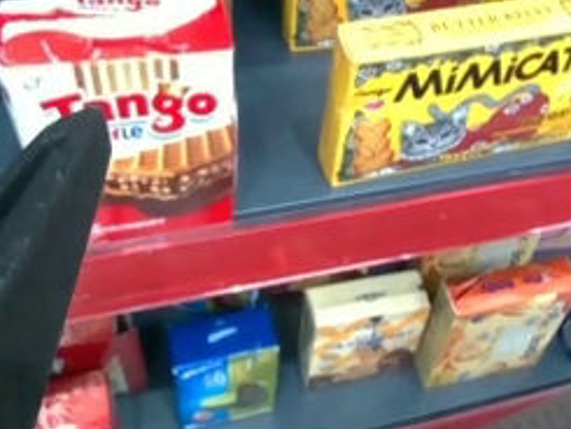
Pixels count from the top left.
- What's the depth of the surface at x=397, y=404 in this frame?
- roughly 85.1 cm
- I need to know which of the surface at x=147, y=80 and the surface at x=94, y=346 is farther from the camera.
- the surface at x=94, y=346
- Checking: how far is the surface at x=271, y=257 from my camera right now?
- roughly 46.2 cm
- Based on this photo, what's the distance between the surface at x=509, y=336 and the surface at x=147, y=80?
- roughly 59.9 cm
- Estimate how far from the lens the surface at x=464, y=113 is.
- roughly 44.8 cm
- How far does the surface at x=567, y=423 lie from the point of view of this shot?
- roughly 46.1 cm
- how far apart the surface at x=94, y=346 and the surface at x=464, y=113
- roughly 45.3 cm
